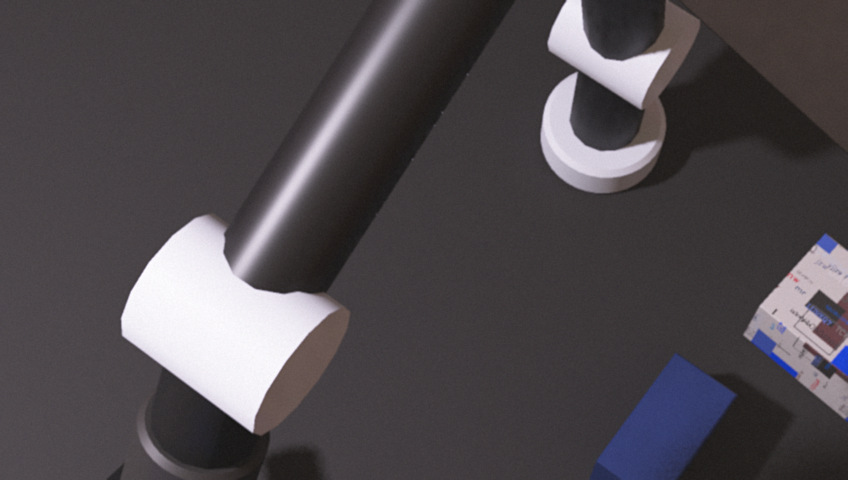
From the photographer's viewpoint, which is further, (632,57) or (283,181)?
(632,57)

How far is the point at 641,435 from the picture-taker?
1.003m

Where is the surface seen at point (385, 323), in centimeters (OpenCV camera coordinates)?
(-2.6, 5.7, 109.2)

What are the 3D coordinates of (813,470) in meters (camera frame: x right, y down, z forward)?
(0.257, 0.152, 1.052)

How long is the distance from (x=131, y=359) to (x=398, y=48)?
51.2cm

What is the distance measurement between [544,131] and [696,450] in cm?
25.1

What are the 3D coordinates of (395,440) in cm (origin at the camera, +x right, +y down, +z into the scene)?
(-1.9, 13.3, 106.2)

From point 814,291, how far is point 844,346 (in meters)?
0.041

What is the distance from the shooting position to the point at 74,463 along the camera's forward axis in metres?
1.057

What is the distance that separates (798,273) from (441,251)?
9.56 inches

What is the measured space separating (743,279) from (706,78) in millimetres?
156

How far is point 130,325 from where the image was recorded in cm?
65.7

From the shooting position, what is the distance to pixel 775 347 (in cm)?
106.2

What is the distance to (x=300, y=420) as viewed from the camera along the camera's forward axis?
1.067 m

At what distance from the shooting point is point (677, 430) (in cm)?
100.4

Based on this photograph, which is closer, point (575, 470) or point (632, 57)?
point (632, 57)

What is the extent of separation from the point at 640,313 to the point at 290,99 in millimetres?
295

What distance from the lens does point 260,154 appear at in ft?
3.739

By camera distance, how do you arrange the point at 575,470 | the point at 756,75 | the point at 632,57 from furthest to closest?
the point at 756,75 → the point at 575,470 → the point at 632,57

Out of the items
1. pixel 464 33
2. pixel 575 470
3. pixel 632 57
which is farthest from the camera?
pixel 575 470

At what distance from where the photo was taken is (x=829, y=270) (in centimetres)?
103.9

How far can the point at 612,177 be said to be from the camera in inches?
43.21

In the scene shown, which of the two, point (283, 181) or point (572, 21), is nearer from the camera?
point (283, 181)
